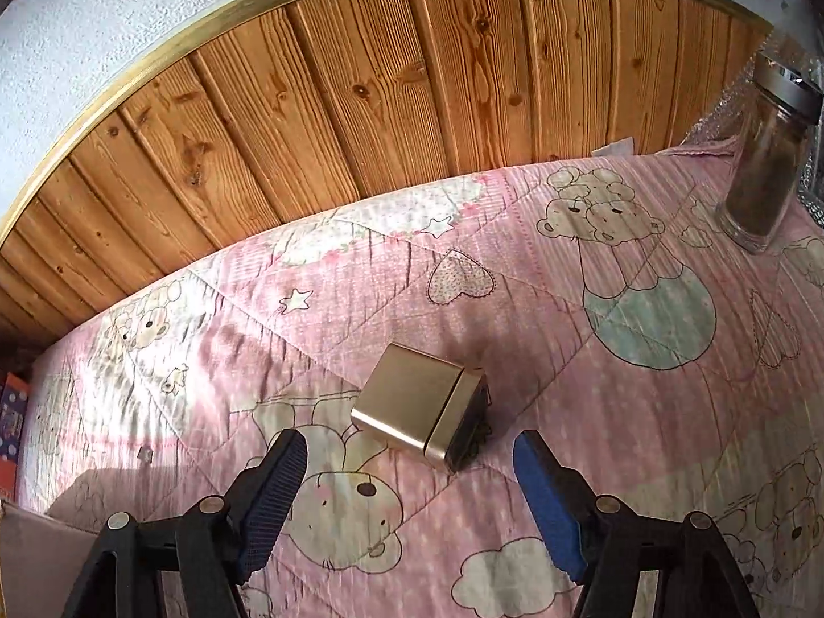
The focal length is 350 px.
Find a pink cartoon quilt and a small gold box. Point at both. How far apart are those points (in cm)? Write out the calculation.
Pink cartoon quilt: pixel (689, 370), depth ≈ 17.0 cm
Small gold box: pixel (424, 404), depth ≈ 15.7 cm
Offset in the image plane ≈ 17.2 cm
Depth offset = 17.0 - 15.7 = 1.3 cm
Straight-line distance = √(offset in the image plane² + depth offset²) = √(17.2² + 1.3²) = 17.2 cm
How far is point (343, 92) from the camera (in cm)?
23.6
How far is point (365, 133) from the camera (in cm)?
27.3
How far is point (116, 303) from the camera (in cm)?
37.4
